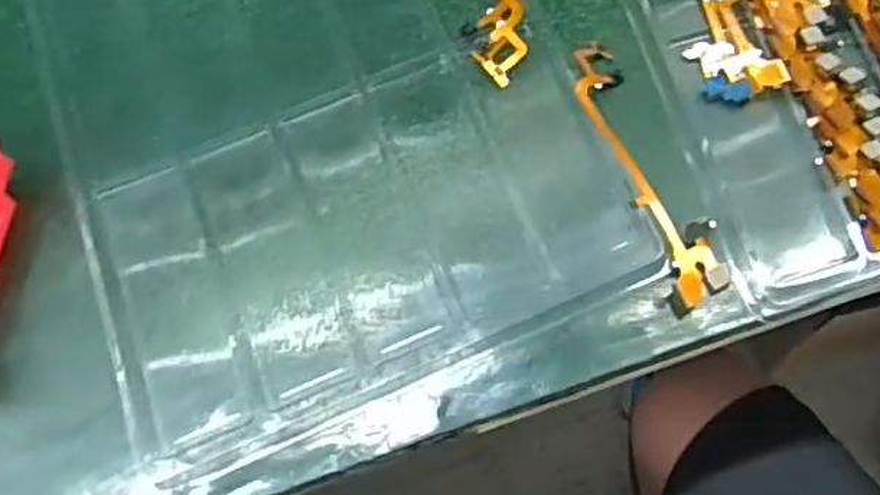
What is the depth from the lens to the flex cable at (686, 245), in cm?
35.4
